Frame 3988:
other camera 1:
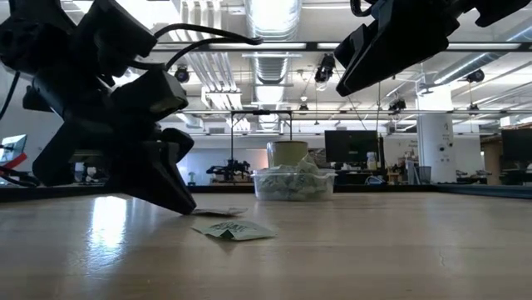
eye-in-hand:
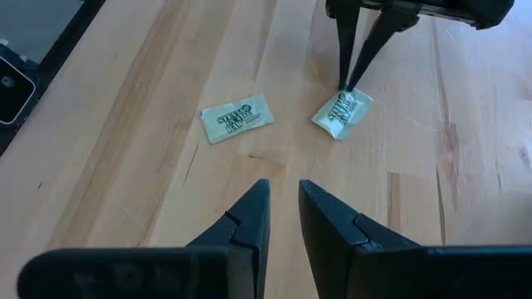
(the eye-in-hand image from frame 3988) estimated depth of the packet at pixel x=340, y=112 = 10 inches
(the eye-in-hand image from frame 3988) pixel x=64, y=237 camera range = 8 inches
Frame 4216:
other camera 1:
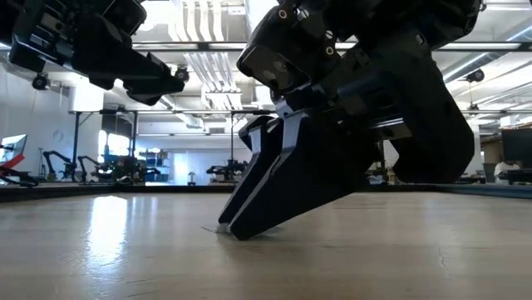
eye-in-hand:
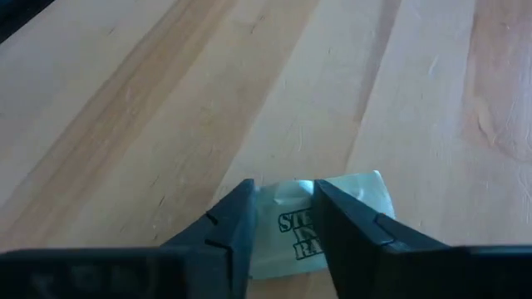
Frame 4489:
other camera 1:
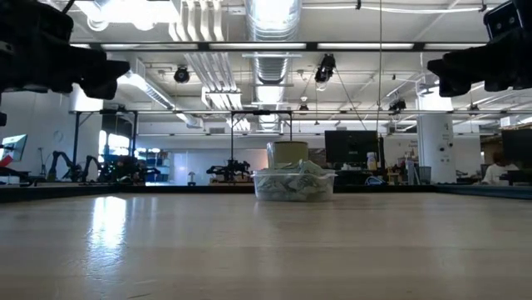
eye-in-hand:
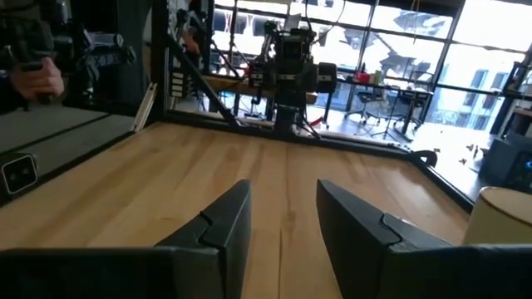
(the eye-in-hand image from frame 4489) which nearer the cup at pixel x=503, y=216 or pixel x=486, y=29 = the cup at pixel x=503, y=216
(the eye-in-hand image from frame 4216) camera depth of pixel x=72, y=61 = 5 inches
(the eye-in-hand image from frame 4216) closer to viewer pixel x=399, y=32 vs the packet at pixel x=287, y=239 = the packet at pixel x=287, y=239
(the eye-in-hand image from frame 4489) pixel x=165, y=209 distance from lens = 15 inches
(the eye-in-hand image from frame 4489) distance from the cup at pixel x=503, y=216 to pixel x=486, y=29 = 203 inches
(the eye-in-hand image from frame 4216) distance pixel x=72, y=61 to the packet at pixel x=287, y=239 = 5 inches
